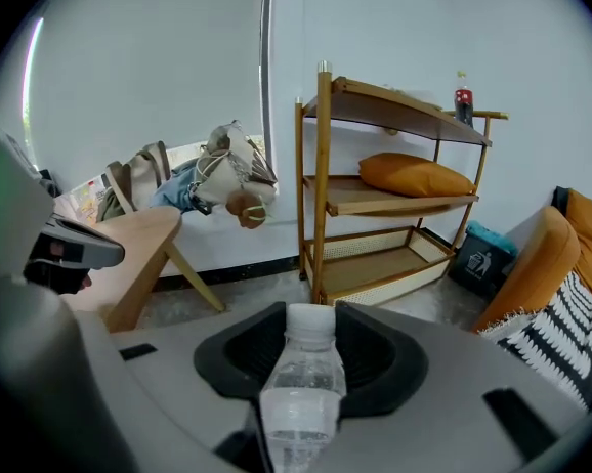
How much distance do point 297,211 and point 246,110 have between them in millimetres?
478

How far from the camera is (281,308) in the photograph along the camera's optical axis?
0.093 metres

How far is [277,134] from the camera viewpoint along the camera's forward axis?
0.432 meters

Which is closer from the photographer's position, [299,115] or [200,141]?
[299,115]

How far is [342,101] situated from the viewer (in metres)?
0.229

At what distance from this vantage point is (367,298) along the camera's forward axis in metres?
0.469

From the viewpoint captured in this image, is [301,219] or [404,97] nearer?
[404,97]

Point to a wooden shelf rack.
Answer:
(352, 195)

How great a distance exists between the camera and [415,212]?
0.323 meters

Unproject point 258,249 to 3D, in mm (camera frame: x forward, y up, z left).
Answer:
(654, -55, 160)

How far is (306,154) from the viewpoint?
49.6 centimetres

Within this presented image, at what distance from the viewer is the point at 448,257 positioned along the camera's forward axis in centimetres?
48.9

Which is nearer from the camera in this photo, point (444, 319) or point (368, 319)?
point (368, 319)

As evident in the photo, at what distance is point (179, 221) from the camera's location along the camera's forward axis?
11.36 inches

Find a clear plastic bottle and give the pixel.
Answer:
[300,383]

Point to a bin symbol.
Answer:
[479,263]

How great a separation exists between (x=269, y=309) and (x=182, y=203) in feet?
1.757

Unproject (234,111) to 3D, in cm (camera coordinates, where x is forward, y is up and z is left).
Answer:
(50.4, 50.5, 26.3)

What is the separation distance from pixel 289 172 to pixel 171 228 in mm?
387

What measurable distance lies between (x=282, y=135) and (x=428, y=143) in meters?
0.699
